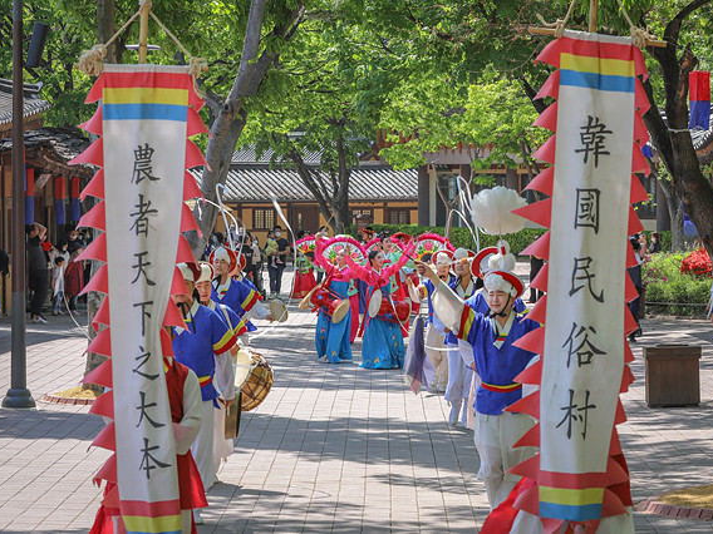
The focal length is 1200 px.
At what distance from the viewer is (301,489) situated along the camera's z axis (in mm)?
9552

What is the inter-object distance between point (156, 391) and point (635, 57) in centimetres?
311

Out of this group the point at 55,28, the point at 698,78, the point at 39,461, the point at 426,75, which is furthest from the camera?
the point at 55,28

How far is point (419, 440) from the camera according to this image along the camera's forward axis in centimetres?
1198

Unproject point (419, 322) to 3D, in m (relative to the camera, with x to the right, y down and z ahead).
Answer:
(0.80, 0.70, 15.10)

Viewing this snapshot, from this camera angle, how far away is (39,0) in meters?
22.5

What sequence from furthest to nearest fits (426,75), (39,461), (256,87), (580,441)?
(426,75)
(256,87)
(39,461)
(580,441)

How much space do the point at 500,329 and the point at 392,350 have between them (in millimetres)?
10300

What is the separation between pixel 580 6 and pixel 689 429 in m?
4.74

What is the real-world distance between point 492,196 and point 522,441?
3.50m

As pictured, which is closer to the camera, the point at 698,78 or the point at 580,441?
the point at 580,441

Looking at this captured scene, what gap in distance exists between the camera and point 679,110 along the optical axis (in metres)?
11.8

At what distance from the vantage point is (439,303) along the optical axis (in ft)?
26.5

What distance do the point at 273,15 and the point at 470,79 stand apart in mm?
3918

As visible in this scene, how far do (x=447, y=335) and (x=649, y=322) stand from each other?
1277cm

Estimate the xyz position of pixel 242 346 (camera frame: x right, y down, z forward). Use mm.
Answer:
(-999, 701, 10574)

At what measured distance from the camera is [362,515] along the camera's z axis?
8.62 metres

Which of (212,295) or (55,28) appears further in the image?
(55,28)

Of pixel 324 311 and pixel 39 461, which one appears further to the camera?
pixel 324 311

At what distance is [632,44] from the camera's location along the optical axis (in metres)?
6.40

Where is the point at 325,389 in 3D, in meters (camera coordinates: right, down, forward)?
(-0.41, 1.63, 15.99)

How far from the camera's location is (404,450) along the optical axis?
11.4m

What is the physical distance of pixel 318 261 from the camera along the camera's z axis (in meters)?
19.6
